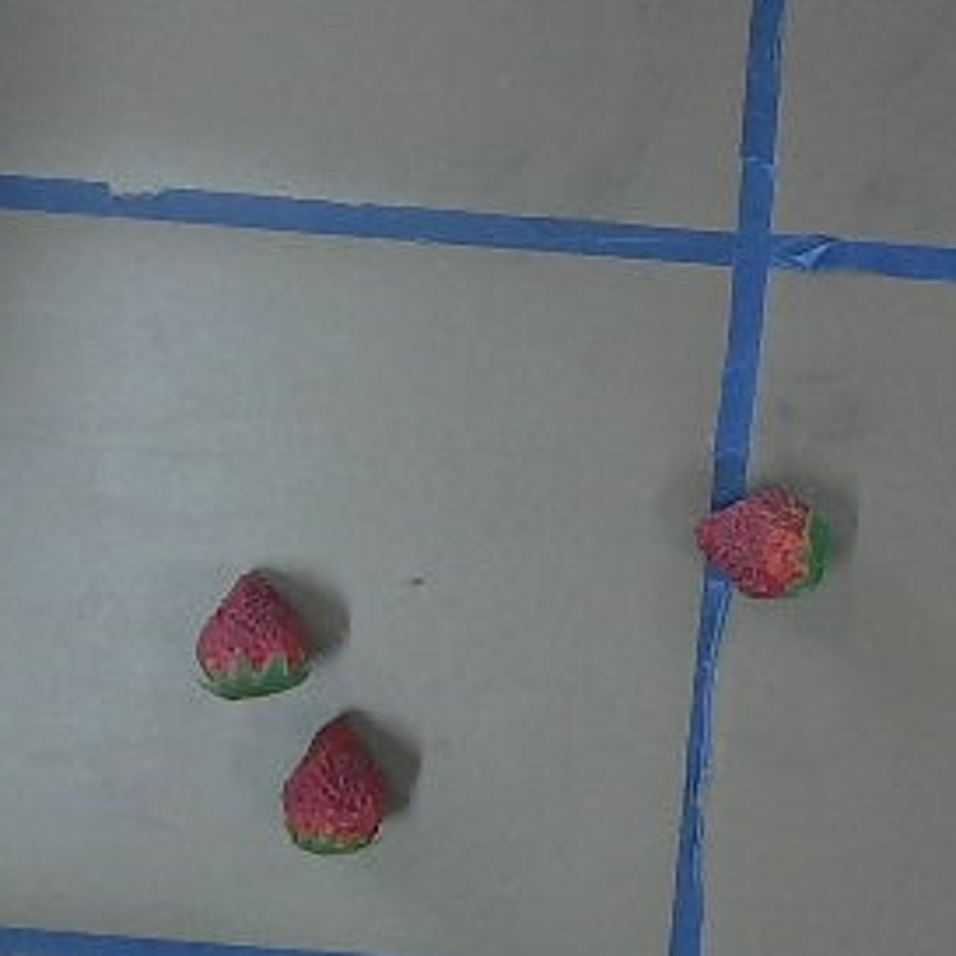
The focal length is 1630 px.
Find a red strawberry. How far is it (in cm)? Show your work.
Location: (334, 793)
Edge pixels: (293, 839), (372, 760)
Apparent size = sqrt((372 - 293)^2 + (839 - 760)^2) = 112 px
Real size: about 3.2 cm
Depth = focal length * real size / apparent size = 1630 * 3.2 / 112 = 46.6 cm
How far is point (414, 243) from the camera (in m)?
0.483
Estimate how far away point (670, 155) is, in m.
0.478
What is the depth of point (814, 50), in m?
0.473
